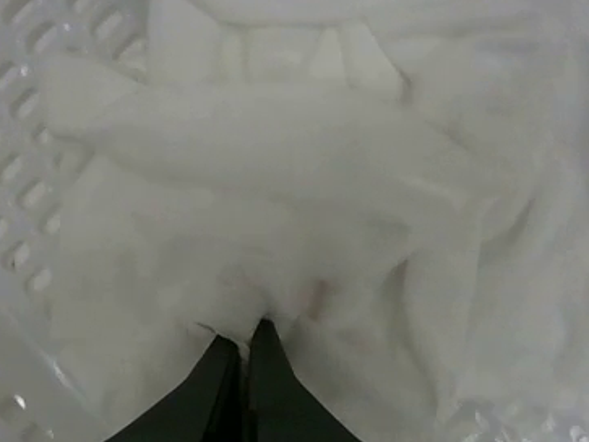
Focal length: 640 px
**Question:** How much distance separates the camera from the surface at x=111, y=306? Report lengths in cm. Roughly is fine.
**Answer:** Approximately 15 centimetres.

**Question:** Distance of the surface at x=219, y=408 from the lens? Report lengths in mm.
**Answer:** It's 94 millimetres away.

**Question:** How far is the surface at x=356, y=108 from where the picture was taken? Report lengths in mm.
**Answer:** Somewhere near 142 millimetres.

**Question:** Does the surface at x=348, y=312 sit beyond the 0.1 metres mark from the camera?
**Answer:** yes

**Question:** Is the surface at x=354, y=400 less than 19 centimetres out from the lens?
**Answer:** yes

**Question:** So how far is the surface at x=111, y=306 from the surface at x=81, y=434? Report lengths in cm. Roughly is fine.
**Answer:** About 4 centimetres, straight-line.

